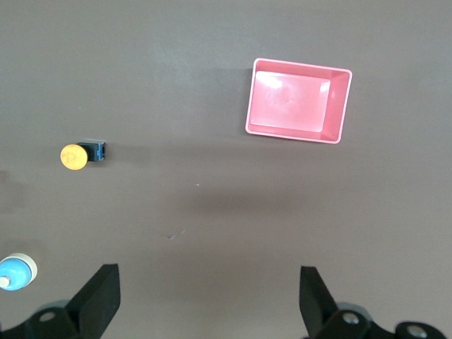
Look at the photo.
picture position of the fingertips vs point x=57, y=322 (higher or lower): Higher
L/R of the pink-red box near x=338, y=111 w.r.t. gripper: Right
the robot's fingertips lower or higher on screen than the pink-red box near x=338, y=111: Lower
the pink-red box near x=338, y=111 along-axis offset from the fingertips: 327 mm
